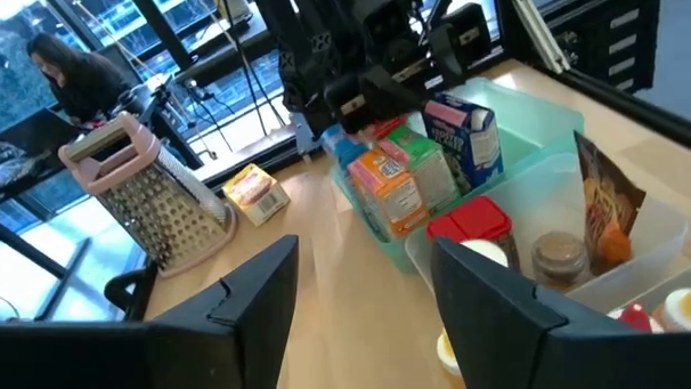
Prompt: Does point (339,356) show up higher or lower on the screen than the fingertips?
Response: Lower.

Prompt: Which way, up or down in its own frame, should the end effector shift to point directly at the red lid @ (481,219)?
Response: Down.

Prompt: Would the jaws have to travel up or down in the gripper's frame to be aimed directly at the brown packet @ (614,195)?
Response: Down.

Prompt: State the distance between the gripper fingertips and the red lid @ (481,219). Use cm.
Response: About 24.2 centimeters.

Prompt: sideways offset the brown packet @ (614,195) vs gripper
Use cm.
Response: 19.0 centimeters to the right.

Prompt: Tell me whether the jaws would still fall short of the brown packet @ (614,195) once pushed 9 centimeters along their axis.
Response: Yes.

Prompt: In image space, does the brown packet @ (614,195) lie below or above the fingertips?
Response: Above.

